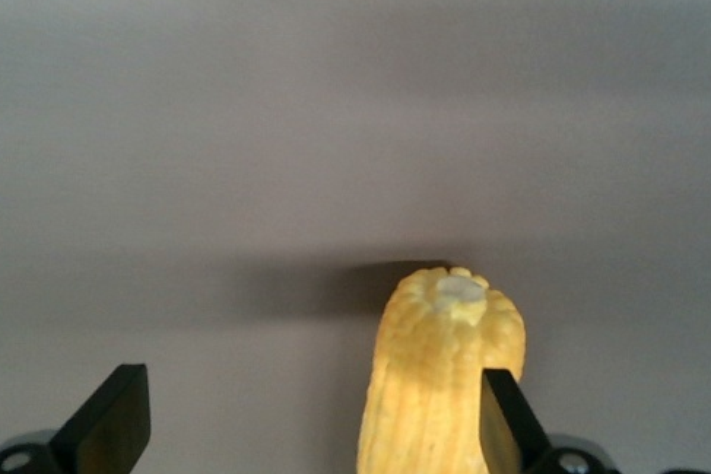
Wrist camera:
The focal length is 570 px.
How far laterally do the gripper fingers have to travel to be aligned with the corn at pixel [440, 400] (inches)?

About 1.5 in to the right, I think.

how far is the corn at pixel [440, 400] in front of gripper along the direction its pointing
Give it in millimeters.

About 11 mm, forward only.

